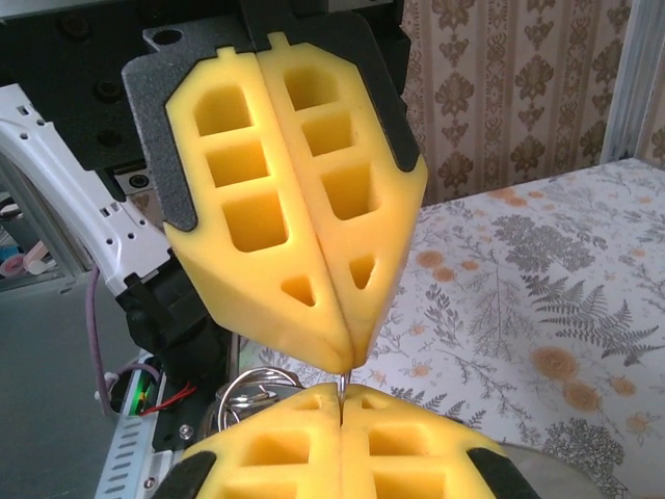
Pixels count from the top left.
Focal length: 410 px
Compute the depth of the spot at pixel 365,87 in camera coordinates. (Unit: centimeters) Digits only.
8.5
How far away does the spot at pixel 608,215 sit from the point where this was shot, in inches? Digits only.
23.0
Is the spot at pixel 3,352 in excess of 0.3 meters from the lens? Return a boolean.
True
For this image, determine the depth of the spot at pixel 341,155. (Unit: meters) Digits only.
0.080
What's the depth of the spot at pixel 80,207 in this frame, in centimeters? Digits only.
35.8
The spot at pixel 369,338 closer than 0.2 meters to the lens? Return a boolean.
True
